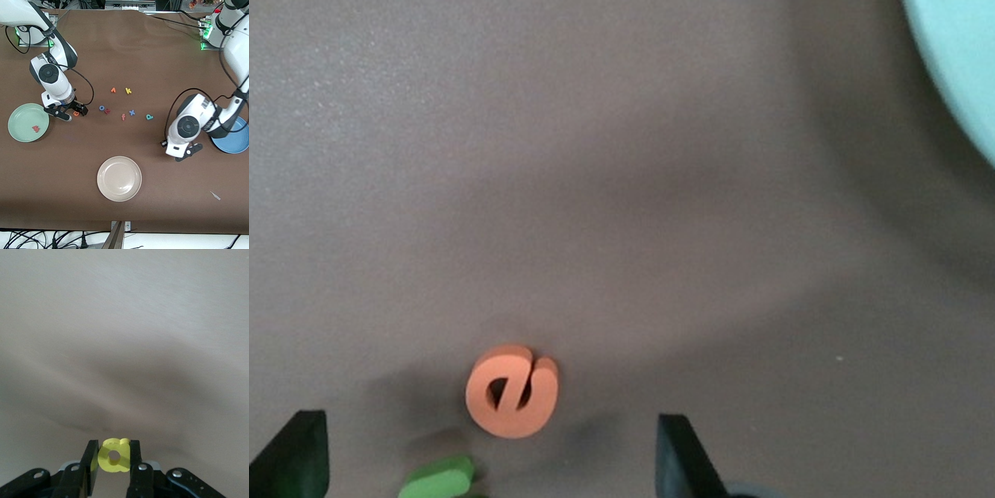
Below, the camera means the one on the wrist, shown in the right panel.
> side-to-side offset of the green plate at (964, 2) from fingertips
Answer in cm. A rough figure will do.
11 to the right
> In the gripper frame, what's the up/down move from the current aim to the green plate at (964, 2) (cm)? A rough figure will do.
11 up
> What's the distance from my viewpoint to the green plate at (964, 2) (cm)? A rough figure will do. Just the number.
14
